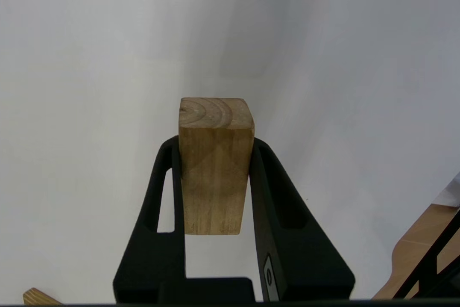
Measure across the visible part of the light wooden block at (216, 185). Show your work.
True span ≈ 6.2 cm
Edge pixels: (216, 98), (216, 234)
Span in the image = 234 - 98 = 136 px
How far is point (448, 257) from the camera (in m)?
0.302
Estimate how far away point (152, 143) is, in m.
0.218
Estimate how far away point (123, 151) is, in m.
0.223
